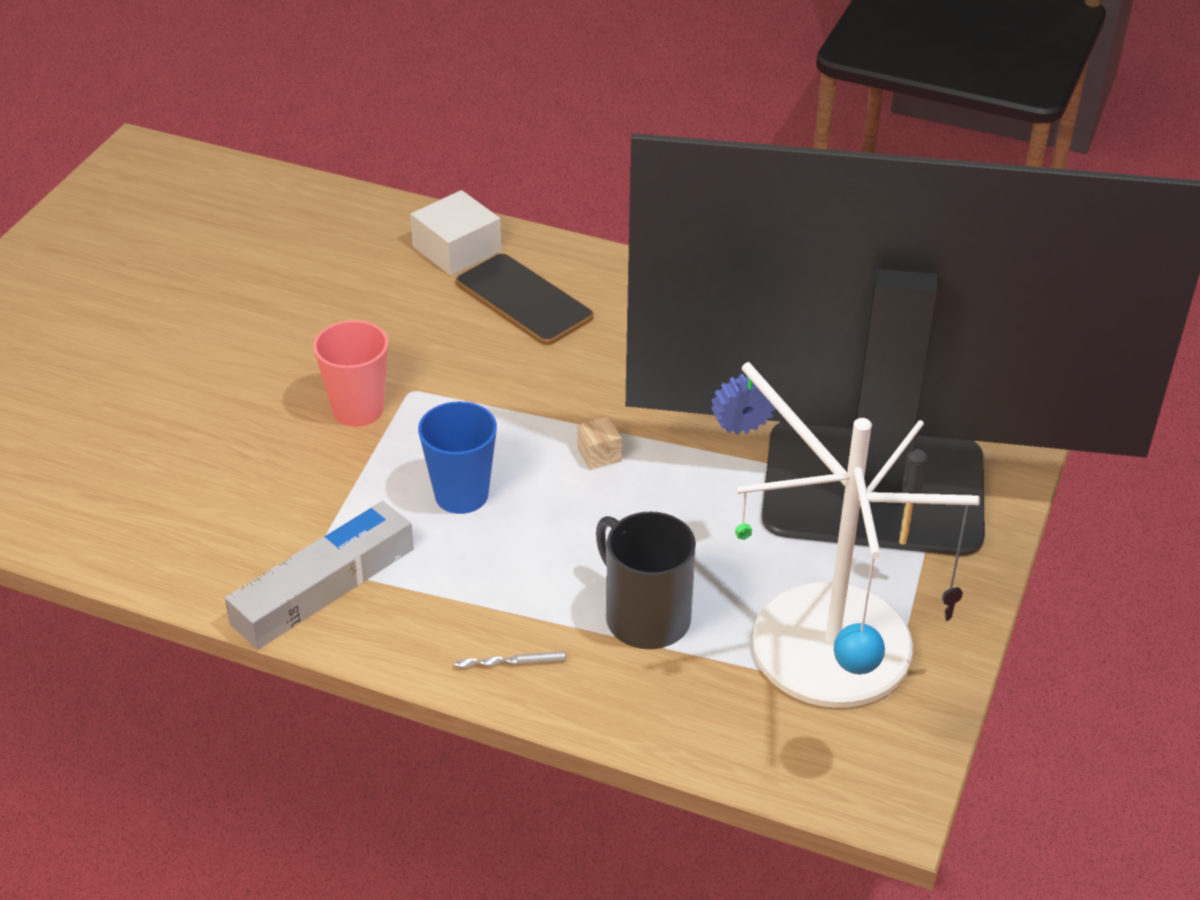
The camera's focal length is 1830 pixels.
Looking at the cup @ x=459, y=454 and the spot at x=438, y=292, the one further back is the spot at x=438, y=292.
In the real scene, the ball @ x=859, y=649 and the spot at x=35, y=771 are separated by 5 feet, point to point.
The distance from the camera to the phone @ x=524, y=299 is 7 feet.
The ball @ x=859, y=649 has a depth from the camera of 5 feet.
